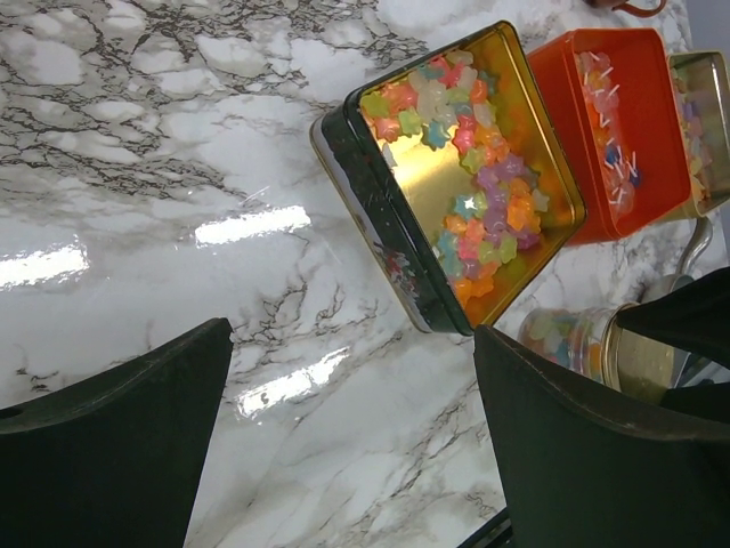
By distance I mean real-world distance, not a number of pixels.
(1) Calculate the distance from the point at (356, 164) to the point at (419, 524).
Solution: Estimated: 10.0 inches.
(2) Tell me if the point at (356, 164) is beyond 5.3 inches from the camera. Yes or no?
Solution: Yes.
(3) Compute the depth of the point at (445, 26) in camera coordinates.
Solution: Around 14.3 inches.
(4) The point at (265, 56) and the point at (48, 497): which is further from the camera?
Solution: The farther one is the point at (265, 56).
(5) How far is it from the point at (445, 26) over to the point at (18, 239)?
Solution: approx 13.1 inches
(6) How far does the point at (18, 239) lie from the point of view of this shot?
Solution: Somewhere near 7.9 inches.
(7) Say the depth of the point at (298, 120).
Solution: About 11.2 inches from the camera.
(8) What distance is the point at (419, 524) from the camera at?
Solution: Approximately 12.6 inches.
